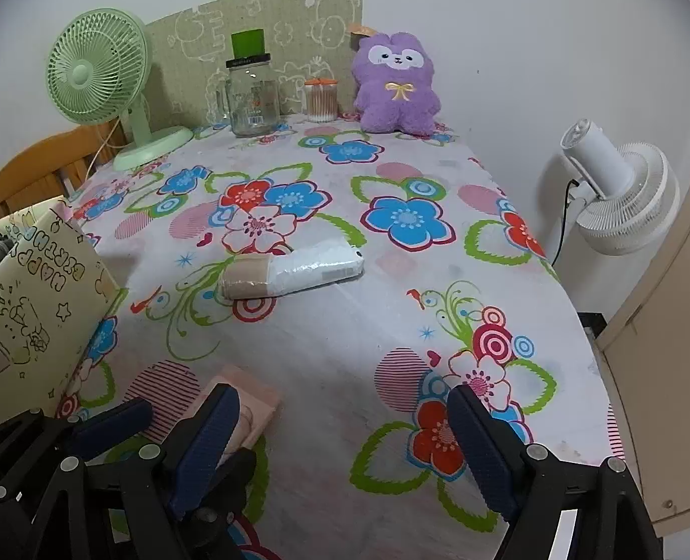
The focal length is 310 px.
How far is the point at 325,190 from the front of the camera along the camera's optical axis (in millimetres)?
303

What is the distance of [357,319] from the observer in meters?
0.186

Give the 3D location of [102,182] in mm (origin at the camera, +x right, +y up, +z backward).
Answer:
(-434, 189, -411)

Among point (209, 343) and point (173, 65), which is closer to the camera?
point (209, 343)

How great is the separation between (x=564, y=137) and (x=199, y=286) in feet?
2.247

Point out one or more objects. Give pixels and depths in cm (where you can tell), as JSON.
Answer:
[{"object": "white fan", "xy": [616, 188]}, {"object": "pack", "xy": [250, 404], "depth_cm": 13.8}, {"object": "cotton-swab jar", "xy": [321, 99], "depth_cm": 47.1}, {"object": "glass jar", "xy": [250, 98]}, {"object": "purple plush", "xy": [395, 86], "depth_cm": 40.7}, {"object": "green desk fan", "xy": [99, 78]}]

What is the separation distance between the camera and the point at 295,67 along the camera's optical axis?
49.3cm

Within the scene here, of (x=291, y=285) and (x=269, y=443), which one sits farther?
(x=291, y=285)

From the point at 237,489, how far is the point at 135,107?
0.618m

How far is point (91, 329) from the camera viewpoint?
0.171 meters

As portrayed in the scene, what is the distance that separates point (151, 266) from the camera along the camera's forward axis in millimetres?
229

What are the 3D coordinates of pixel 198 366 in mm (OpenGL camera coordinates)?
(-87, -49, -162)

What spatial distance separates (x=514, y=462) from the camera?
64 mm

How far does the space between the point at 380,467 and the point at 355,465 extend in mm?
12

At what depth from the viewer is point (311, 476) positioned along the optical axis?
0.395ft

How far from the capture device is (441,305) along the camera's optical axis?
0.193 m

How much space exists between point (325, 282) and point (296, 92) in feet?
1.671

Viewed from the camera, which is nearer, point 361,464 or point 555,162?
point 361,464
